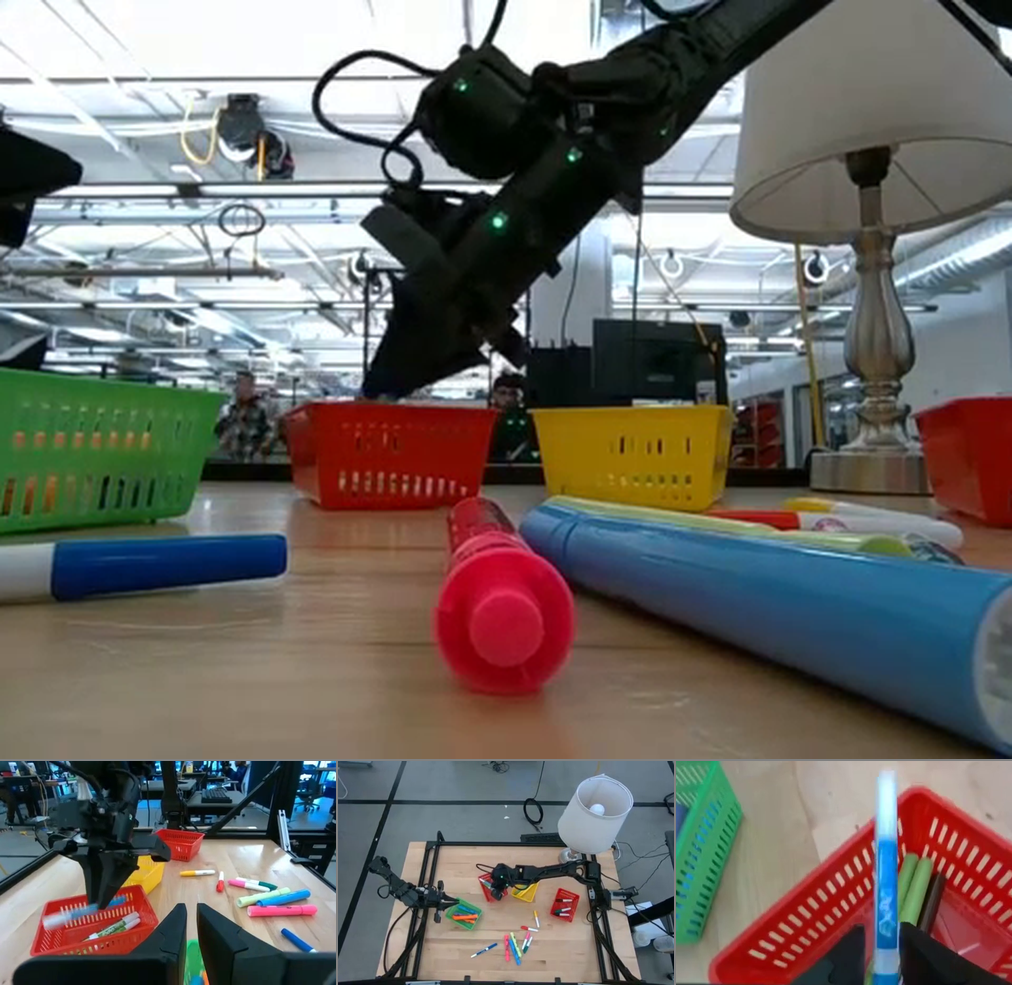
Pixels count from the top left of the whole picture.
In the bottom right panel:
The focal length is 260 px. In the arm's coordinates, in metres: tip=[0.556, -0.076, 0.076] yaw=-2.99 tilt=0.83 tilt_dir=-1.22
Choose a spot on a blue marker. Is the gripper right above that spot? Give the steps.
Blue marker: at (885, 911)
Where the gripper would land: (880, 932)
Gap right in the image ≈ 0.004 m
Gap up in the image ≈ 0.004 m
Image right, in the arm's axes = (cos(yaw), sin(yaw)) = (cos(-2.99), sin(-2.99)) = (-0.989, -0.151)
Image up, in the arm's axes = (-sin(yaw), cos(yaw)) = (0.151, -0.989)
Move = gap right * image right + gap up * image up = 0.004 * (-0.989, -0.151) + 0.004 * (0.151, -0.989) = (-0.003, -0.005) m
New position = tip + move = (0.556, -0.076) + (-0.003, -0.005) = (0.553, -0.081) m
Distance to move = sqrt((-0.003)^2 + (-0.005)^2) = 0.006 m
Lined up (within 0.02 m)? 0.006 < 0.02, so yes
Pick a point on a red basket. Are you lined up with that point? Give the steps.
Red basket: at (996, 904)
Where the gripper would land: (880, 932)
Gap right in the image ≈ 0.061 m
Gap up in the image ≈ 0.024 m
Image right, in the arm's axes = (cos(yaw), sin(yaw)) = (cos(-2.99), sin(-2.99)) = (-0.989, -0.151)
Image up, in the arm's axes = (-sin(yaw), cos(yaw)) = (0.151, -0.989)
Move = gap right * image right + gap up * image up = 0.061 * (-0.989, -0.151) + 0.024 * (0.151, -0.989) = (-0.057, -0.033) m
New position = tip + move = (0.556, -0.076) + (-0.057, -0.033) = (0.499, -0.109) m
Distance to move = sqrt((-0.057)^2 + (-0.033)^2) = 0.066 m
Lined up (within 0.02 m)? 0.066 >= 0.02, so no
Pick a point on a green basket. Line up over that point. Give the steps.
Green basket: at (695, 864)
Where the gripper would land: (880, 932)
Gap right in the image ≈ -0.127 m
Gap up in the image ≈ 0.059 m
Image right, in the arm's axes = (cos(yaw), sin(yaw)) = (cos(-2.99), sin(-2.99)) = (-0.989, -0.151)
Image up, in the arm's axes = (-sin(yaw), cos(yaw)) = (0.151, -0.989)
Move = gap right * image right + gap up * image up = -0.127 * (-0.989, -0.151) + 0.059 * (0.151, -0.989) = (0.135, -0.039) m
New position = tip + move = (0.556, -0.076) + (0.135, -0.039) = (0.691, -0.115) m
Distance to move = sqrt(0.135^2 + (-0.039)^2) = 0.141 m
Already lined up (within 0.02 m)? 0.141 >= 0.02, so no
